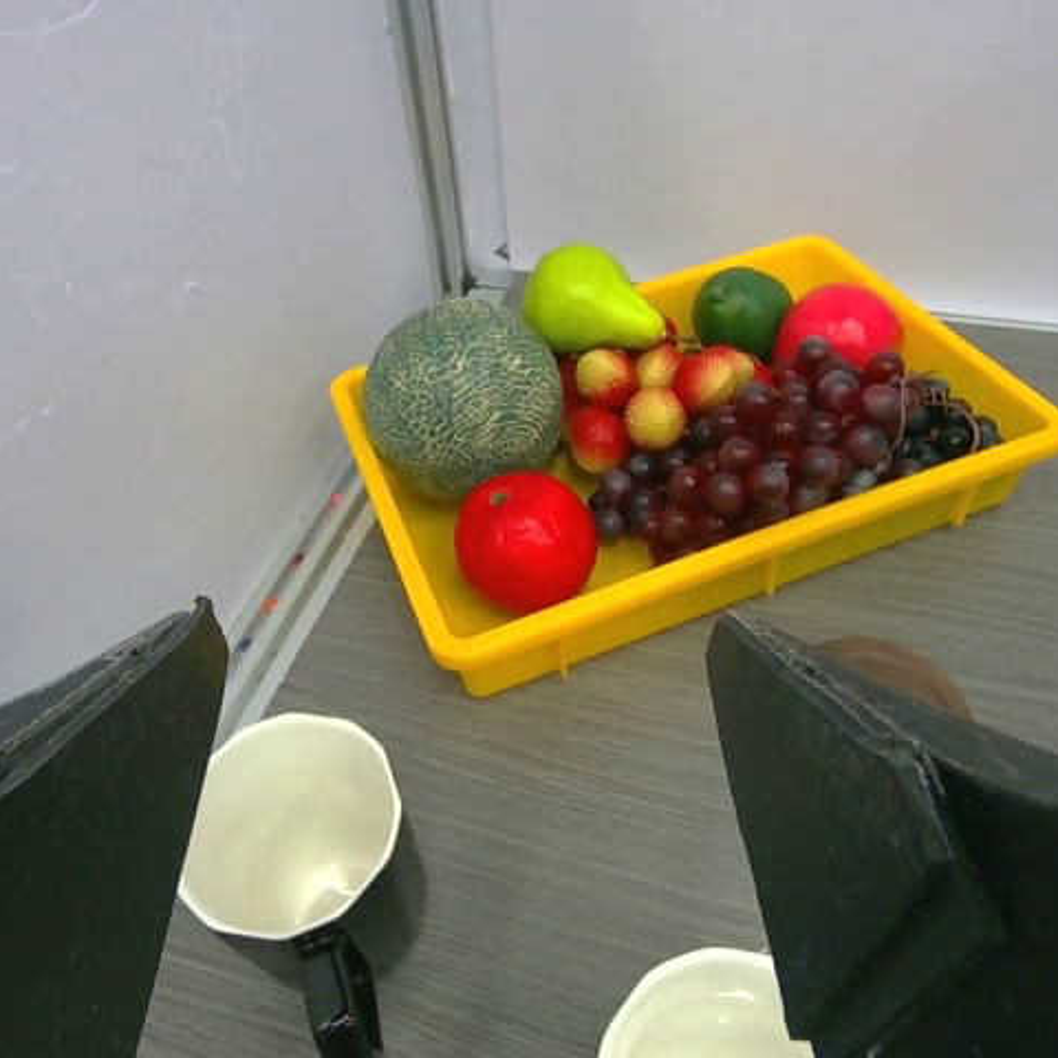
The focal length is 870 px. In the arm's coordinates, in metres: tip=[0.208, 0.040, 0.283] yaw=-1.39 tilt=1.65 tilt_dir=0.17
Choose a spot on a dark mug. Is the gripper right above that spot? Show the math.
Dark mug: pixel (300, 871)
Spot straight below the gripper: (547, 1050)
Error right in the image: about -0.104 m
Error up in the image: about 0.068 m
Image right, in the arm's axes = (cos(yaw), sin(yaw)) = (cos(-1.39), sin(-1.39)) = (0.180, -0.984)
Image up, in the arm's axes = (-sin(yaw), cos(yaw)) = (0.984, 0.180)
Move = error right * image right + error up * image up = -0.104 * (0.180, -0.984) + 0.068 * (0.984, 0.180) = (0.048, 0.115) m
Target = tip + move = (0.208, 0.040) + (0.048, 0.115) = (0.256, 0.155) m
Distance to move = sqrt(0.048^2 + 0.115^2) = 0.125 m
Lined up (within 0.02 m)? 0.125 >= 0.02, so no
